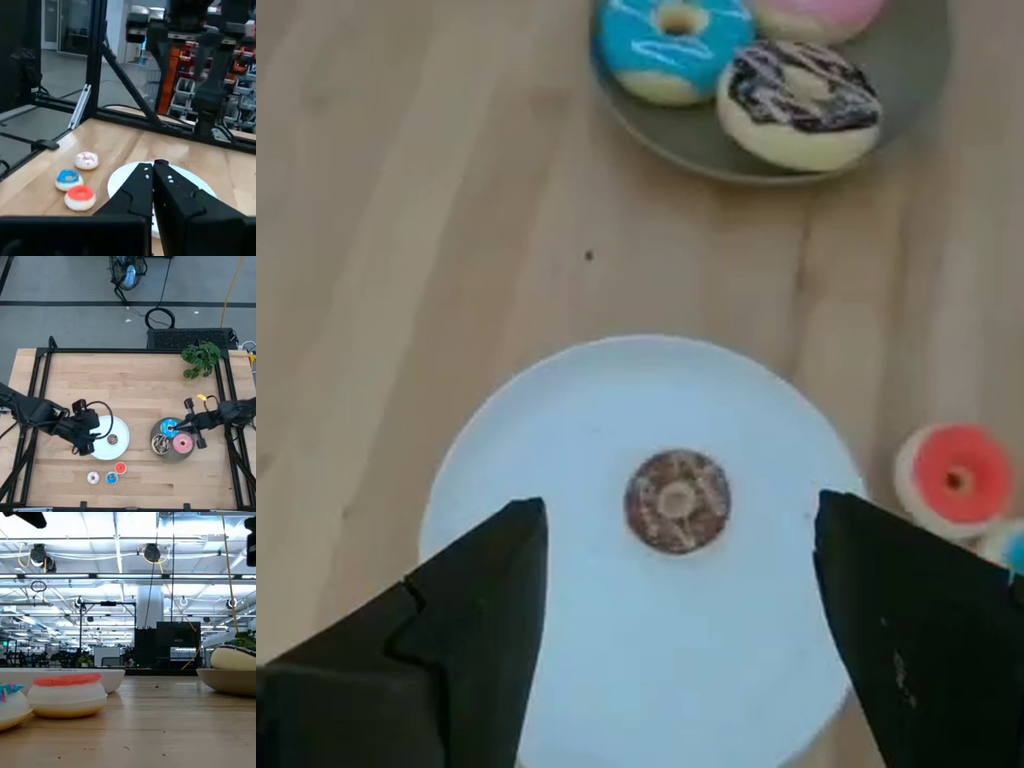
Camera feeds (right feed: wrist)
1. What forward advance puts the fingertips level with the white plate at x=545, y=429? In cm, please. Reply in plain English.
Measured along the approach axis, the fingertips are short of the white plate at x=545, y=429 by 20.7 cm.
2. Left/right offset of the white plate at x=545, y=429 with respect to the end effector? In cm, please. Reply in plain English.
To line the gripper up with the white plate at x=545, y=429, it needs to move 4.3 cm left.
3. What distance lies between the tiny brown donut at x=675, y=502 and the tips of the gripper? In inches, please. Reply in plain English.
The distance separating the tiny brown donut at x=675, y=502 from the fingertips is 7.7 in.
